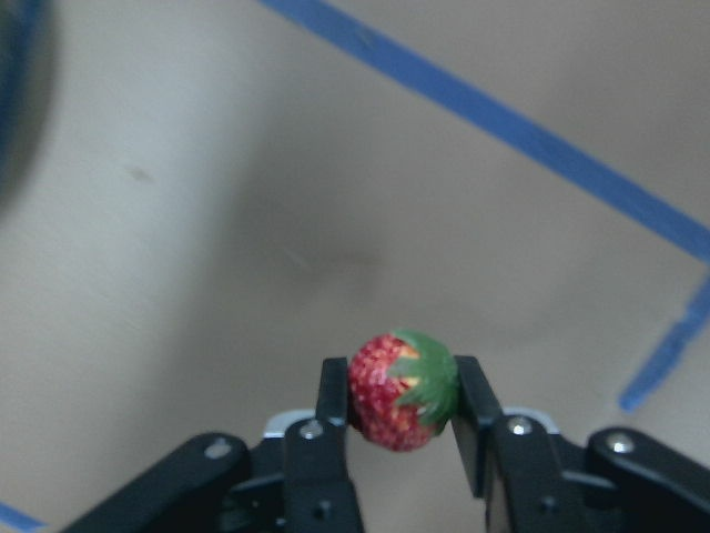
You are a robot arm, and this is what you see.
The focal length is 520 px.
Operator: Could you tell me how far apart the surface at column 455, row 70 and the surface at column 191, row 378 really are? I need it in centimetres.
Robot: Somewhere around 13.6 cm.
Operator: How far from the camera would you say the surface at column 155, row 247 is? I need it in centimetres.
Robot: 17.3 cm, roughly.
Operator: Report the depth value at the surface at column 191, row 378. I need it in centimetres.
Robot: That's 18.5 cm.
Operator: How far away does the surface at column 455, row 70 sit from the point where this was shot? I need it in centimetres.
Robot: It's roughly 15.3 cm from the lens.
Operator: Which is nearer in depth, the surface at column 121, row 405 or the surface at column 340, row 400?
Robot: The surface at column 340, row 400 is closer.
